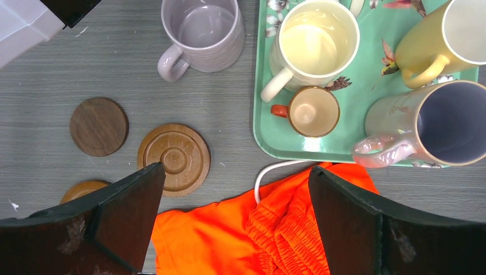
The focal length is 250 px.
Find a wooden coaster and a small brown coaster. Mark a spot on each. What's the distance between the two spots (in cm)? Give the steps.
Wooden coaster: pixel (172, 145), depth: about 36.9 cm
Small brown coaster: pixel (85, 187), depth: about 37.4 cm
Difference in the image plane: about 15.0 cm
Depth difference = 37.4 - 36.9 = 0.5 cm
Straight-line distance = sqrt(difference in the image plane^2 + depth difference^2) = sqrt(15.0^2 + 0.5^2) = 15.0 cm
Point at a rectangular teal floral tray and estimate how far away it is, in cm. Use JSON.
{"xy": [385, 22], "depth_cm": 35.6}
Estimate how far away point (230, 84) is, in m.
0.37
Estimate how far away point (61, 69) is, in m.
0.38
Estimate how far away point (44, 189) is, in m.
0.39
